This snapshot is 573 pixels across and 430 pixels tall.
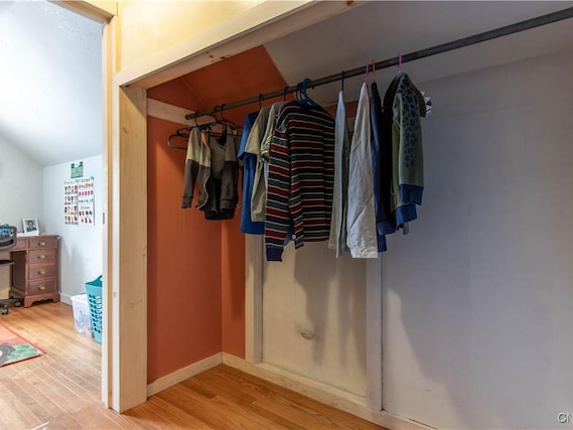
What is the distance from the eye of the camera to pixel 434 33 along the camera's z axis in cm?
153

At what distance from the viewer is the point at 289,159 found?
1521mm

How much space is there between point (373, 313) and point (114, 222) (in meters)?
1.47

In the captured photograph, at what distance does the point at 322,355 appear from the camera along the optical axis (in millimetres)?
2088

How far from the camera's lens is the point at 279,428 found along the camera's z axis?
178 cm

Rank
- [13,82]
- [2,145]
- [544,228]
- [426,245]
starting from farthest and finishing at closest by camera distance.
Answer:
[2,145] → [13,82] → [426,245] → [544,228]

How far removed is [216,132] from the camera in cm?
236

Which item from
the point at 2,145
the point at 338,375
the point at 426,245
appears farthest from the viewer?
the point at 2,145

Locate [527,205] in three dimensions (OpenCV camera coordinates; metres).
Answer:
(1.00, -0.04, 1.49)

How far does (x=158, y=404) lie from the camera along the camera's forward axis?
1.98 meters

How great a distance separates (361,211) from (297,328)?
111 cm

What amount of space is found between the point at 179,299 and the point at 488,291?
173 cm

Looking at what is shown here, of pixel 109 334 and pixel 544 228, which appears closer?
pixel 544 228

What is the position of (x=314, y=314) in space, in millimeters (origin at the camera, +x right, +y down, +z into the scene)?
(168, 600, 2119)

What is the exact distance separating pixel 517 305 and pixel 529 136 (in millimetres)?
708

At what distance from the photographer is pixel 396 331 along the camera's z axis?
5.87 feet

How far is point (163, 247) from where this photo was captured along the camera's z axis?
2.16 m

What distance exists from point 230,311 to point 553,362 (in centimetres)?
181

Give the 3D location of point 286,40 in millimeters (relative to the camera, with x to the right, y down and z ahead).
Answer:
(-1, -874, 1762)

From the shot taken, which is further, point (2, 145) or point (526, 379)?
point (2, 145)

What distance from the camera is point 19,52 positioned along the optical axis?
8.48 ft

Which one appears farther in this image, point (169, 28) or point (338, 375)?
point (338, 375)

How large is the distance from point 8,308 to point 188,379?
283 centimetres
